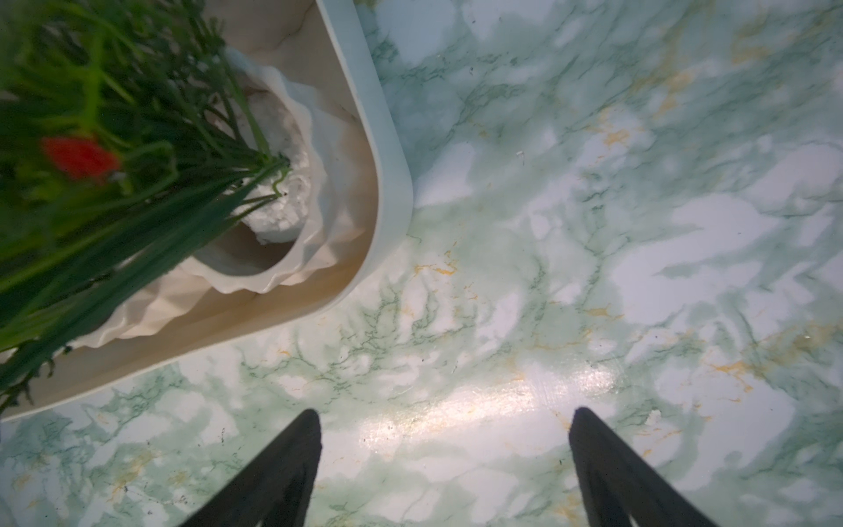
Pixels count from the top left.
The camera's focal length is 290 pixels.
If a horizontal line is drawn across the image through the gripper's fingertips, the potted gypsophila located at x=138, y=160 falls above it.
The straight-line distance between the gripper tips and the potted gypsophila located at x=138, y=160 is 10.5 cm.
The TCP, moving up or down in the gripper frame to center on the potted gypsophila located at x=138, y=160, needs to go 7.6 cm up.
